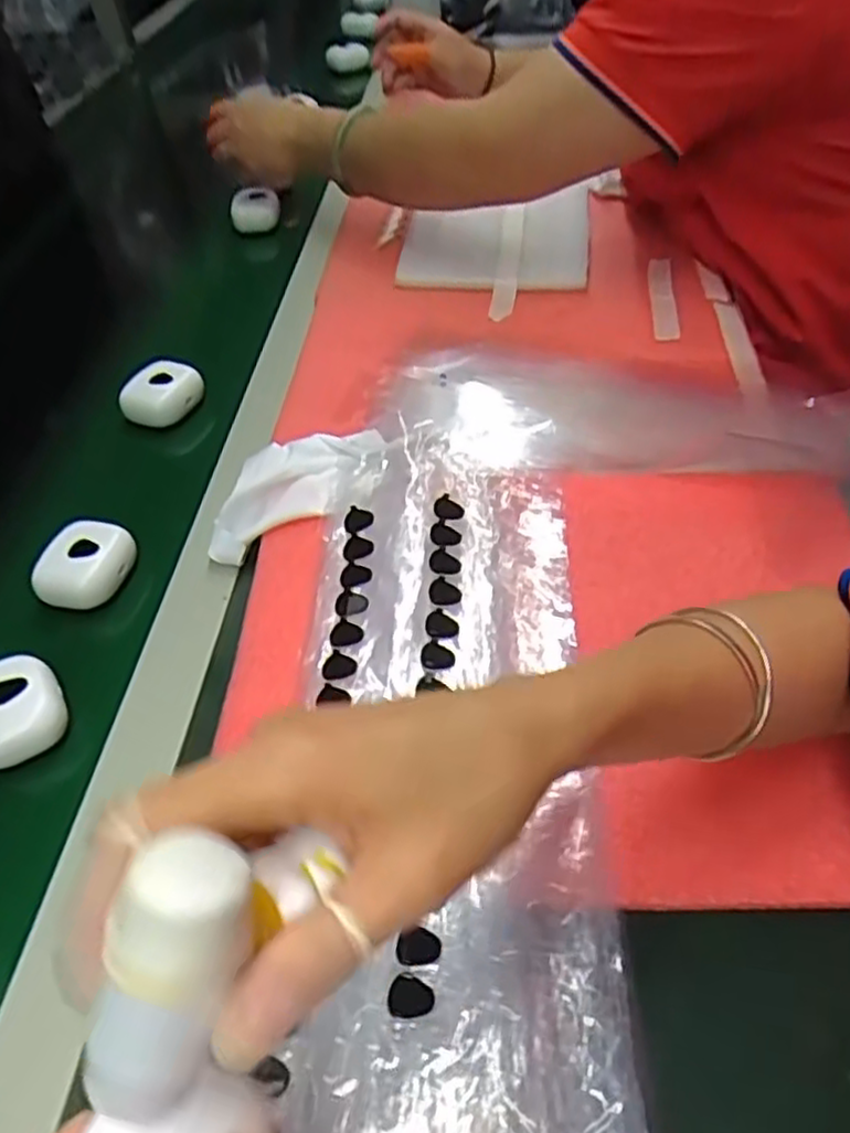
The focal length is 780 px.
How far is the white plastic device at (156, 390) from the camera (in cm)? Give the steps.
Edges: (119, 394), (204, 394)
True span ≈ 6.2 cm
Span in pixels = 204 - 119 = 85 px
Depth = focal length × true span / span in pixels = 780 × 6.2 / 85 = 56.9 cm
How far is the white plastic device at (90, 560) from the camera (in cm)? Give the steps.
Edges: (33, 565), (134, 565)
True span ≈ 6.0 cm
Span in pixels = 134 - 33 = 101 px
Depth = focal length × true span / span in pixels = 780 × 6.0 / 101 = 46.3 cm
